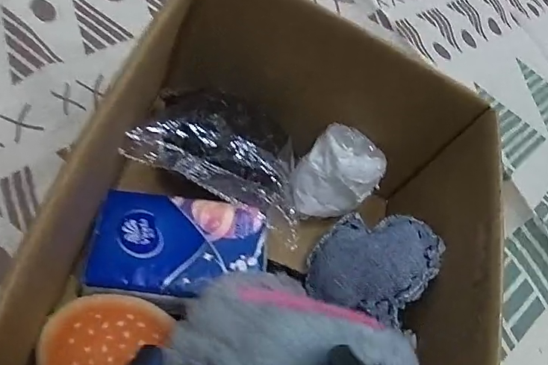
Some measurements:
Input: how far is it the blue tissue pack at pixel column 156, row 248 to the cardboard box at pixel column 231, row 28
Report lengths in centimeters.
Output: 11 centimeters
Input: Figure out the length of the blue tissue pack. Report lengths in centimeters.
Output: 7 centimeters
